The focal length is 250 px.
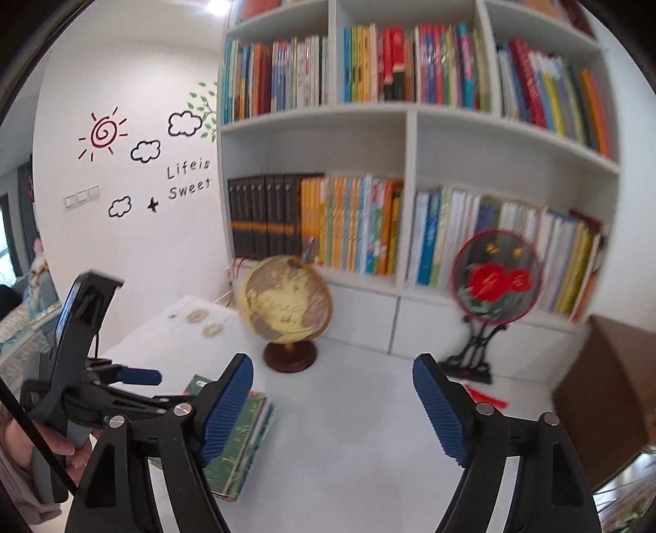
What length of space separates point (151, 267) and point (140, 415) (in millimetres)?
1749

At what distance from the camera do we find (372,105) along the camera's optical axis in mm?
382

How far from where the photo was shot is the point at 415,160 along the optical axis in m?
0.410

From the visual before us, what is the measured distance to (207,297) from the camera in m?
2.083

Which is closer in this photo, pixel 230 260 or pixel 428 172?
pixel 428 172

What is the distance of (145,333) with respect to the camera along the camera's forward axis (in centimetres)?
65.8

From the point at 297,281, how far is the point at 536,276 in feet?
1.601

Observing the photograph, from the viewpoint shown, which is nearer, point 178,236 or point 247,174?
point 247,174

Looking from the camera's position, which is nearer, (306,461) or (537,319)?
(306,461)

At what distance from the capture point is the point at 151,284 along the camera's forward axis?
4.802 feet

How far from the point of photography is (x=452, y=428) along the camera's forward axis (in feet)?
0.250

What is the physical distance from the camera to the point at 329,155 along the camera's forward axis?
0.675 metres

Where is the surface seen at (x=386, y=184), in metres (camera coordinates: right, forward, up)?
(0.120, 0.503, 0.226)

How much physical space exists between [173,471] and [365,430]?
462 mm

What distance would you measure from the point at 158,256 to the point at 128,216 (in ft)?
1.273

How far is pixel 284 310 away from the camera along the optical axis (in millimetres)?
466

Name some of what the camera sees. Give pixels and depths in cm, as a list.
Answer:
- shelf [410, 110]: 36.5 cm

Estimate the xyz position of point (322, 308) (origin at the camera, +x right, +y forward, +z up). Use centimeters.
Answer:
(-1.6, 51.5, -4.1)
